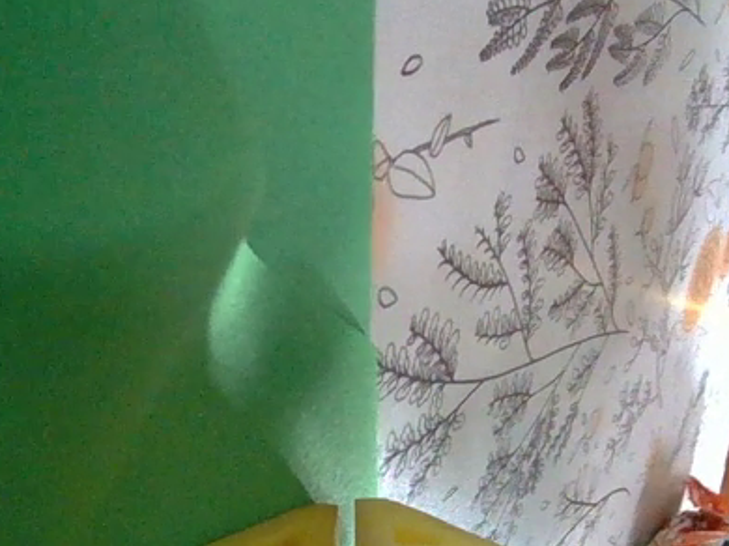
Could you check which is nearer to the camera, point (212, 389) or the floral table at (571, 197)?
Point (212, 389)
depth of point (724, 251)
About 283 millimetres
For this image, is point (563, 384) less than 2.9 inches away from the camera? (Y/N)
N
